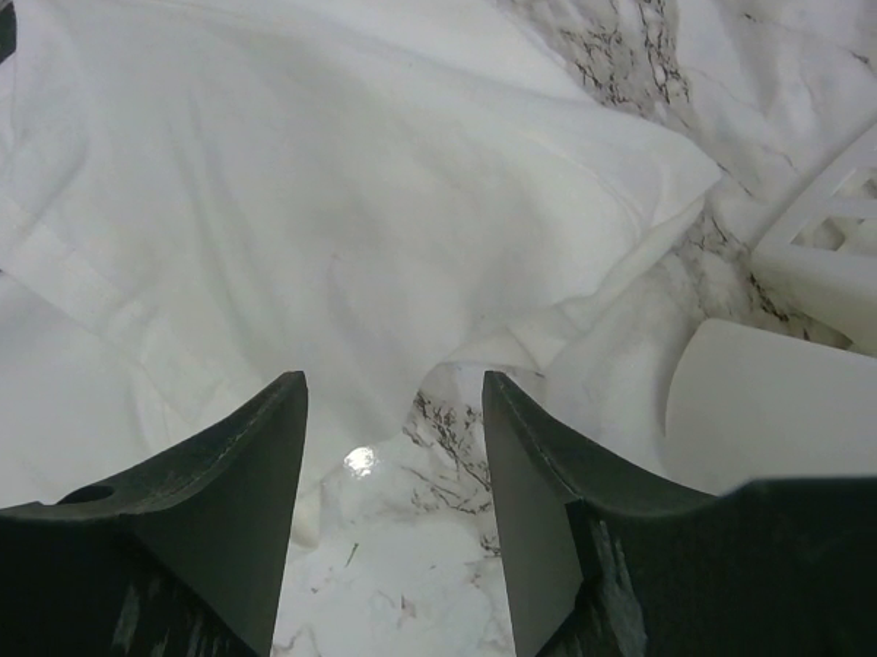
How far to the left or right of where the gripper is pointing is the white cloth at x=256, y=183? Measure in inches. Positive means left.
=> 2.1
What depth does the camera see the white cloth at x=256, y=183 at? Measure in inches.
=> 8.3
